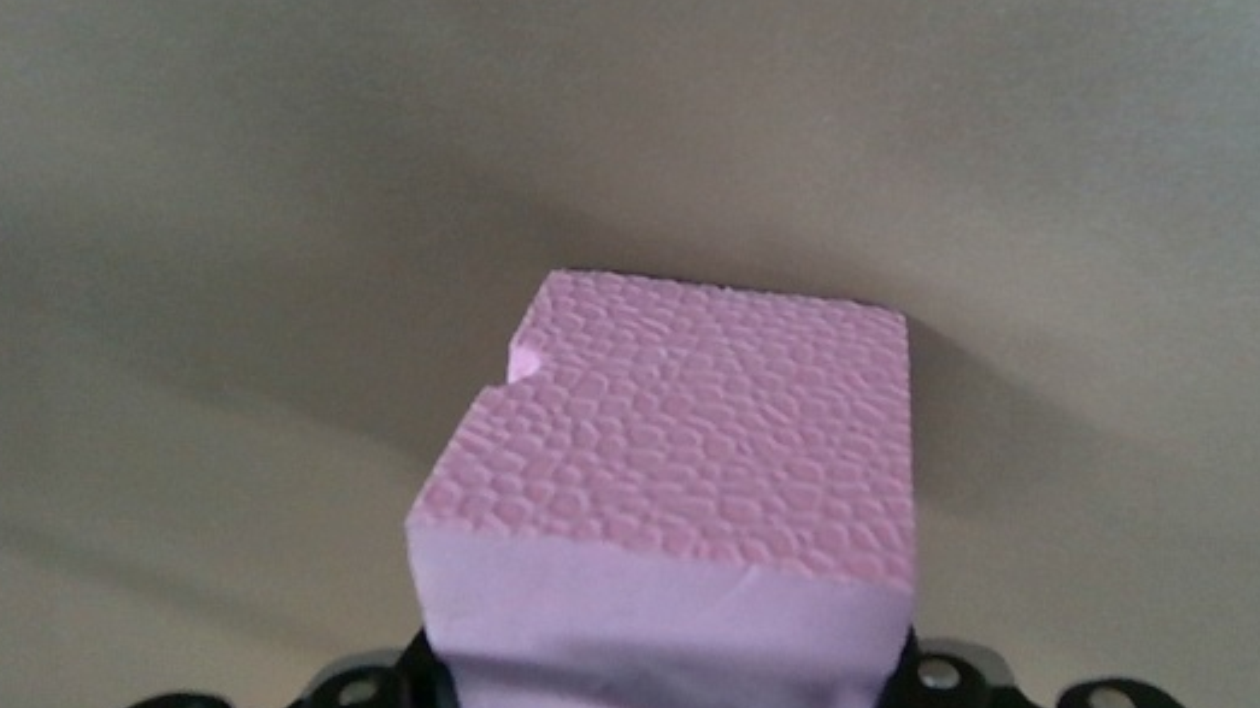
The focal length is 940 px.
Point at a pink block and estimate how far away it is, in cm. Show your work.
Position in the image: (663, 552)
Endpoints: (410, 545), (911, 545)
Apparent size = 911 − 410 = 501 px
Real size ≈ 5.9 cm
Depth = focal length × real size ÷ apparent size = 940 × 5.9 ÷ 501 = 11.1 cm
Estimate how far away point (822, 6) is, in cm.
12.9
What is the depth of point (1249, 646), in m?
0.173
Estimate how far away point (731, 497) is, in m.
0.114
